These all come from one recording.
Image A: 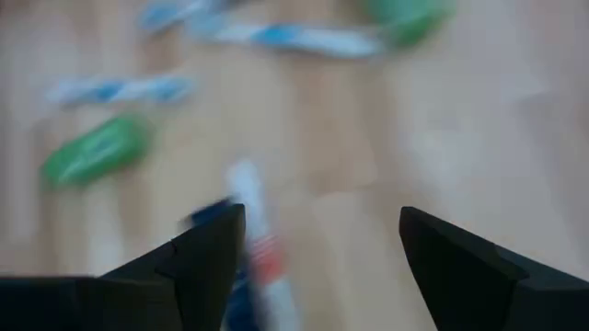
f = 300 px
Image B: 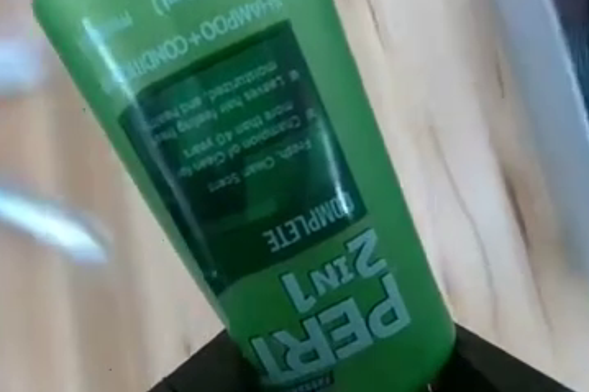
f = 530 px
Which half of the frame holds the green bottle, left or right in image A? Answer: left
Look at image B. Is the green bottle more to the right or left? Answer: left
